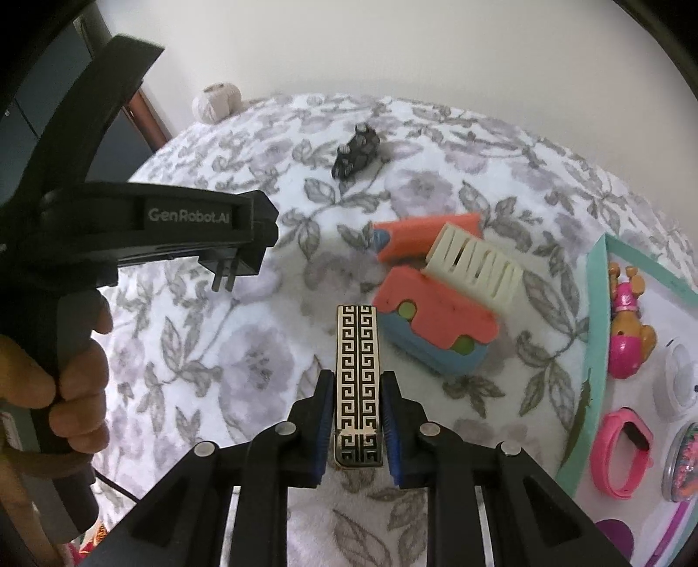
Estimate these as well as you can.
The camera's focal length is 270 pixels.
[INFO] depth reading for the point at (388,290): 153 millimetres
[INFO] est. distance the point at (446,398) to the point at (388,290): 72 millimetres
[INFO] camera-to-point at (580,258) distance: 157 millimetres
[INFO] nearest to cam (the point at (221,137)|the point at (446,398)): The point at (446,398)
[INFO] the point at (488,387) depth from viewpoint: 139 millimetres
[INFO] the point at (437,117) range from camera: 274 millimetres
